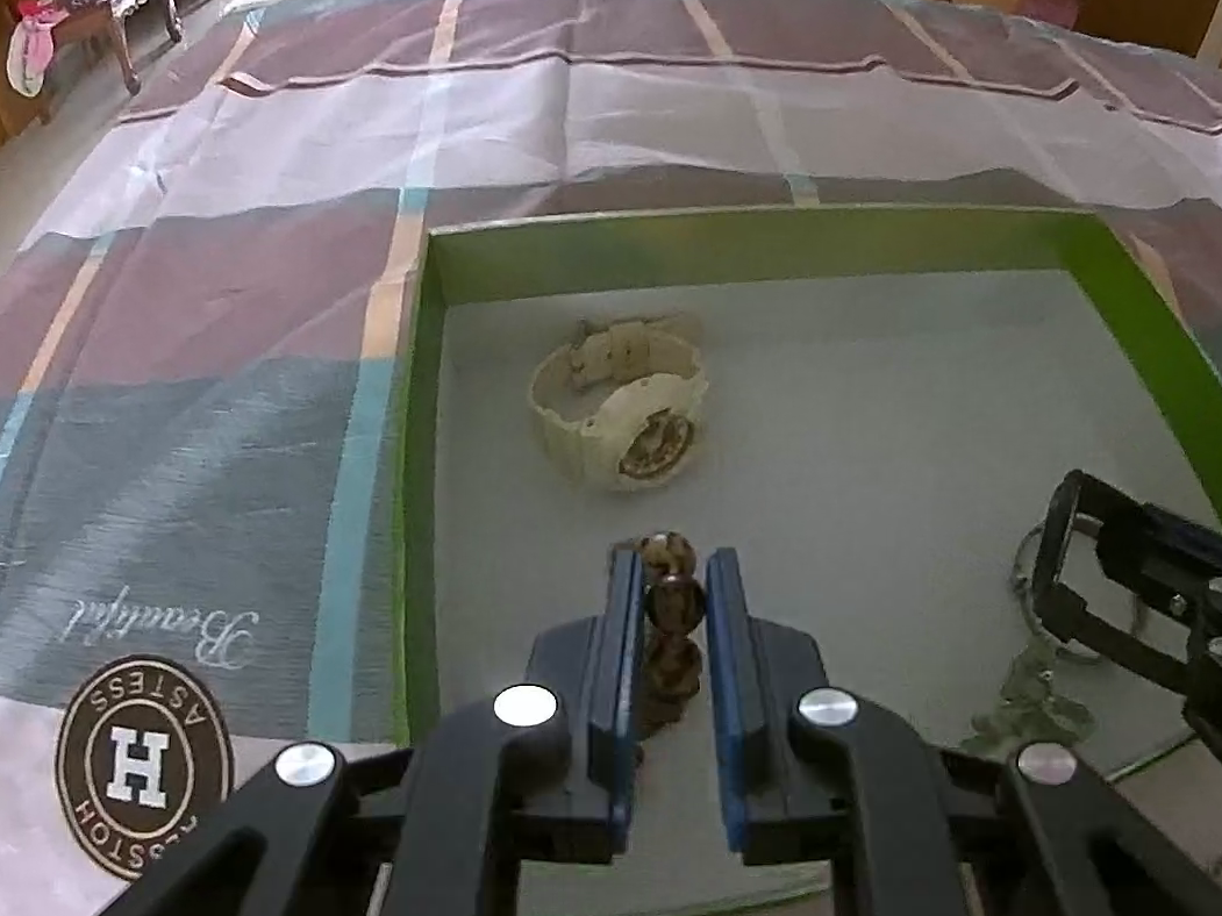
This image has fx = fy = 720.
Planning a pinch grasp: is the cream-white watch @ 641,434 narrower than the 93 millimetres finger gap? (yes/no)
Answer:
Yes
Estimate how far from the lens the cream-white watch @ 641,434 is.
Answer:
Maybe 233 millimetres.
